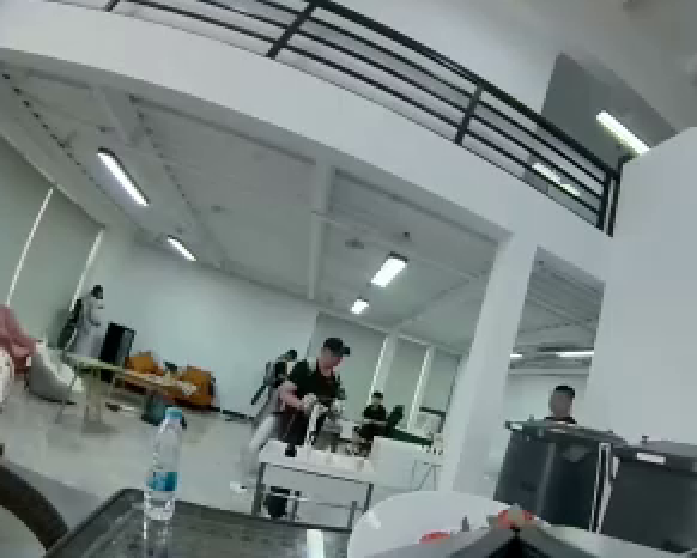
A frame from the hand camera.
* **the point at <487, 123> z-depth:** 2.60m
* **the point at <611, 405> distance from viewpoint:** 1.83m
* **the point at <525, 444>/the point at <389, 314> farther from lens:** The point at <389, 314>
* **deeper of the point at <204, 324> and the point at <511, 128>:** The point at <204, 324>
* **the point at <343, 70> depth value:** 2.54m
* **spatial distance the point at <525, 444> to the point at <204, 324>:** 5.60m
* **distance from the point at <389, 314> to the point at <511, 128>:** 3.65m
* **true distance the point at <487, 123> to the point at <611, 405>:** 2.29m
